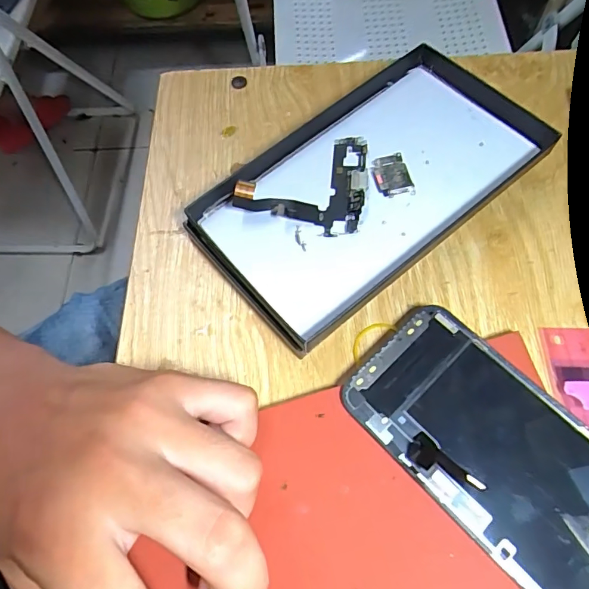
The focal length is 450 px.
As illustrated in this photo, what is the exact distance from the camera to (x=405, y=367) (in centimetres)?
20.7

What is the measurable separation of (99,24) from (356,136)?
1.299 meters

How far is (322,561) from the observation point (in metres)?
0.182

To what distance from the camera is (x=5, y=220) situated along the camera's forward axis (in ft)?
4.000

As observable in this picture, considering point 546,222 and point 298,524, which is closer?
point 298,524

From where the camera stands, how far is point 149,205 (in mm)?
266

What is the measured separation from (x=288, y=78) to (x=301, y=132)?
7.3 centimetres

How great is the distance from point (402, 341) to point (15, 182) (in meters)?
1.387

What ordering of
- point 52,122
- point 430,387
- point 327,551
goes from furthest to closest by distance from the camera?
point 52,122, point 430,387, point 327,551

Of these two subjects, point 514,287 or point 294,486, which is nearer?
point 294,486

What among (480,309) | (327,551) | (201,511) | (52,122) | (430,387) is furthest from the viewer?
(52,122)

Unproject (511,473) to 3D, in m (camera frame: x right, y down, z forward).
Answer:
(0.090, 0.074, 0.186)

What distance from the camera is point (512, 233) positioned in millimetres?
246

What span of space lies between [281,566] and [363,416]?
6.9cm

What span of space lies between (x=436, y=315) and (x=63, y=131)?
1.395 metres

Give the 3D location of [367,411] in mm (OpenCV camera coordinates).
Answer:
(33, 52, 200)

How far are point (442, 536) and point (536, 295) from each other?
126mm

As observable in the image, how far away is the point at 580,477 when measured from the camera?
185 mm

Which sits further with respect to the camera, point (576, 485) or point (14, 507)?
point (576, 485)

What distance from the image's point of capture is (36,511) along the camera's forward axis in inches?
5.56

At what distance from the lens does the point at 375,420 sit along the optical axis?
199mm

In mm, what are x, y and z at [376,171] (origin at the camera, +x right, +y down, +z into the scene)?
(44, -66, 240)

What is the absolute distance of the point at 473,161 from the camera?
24.2 centimetres
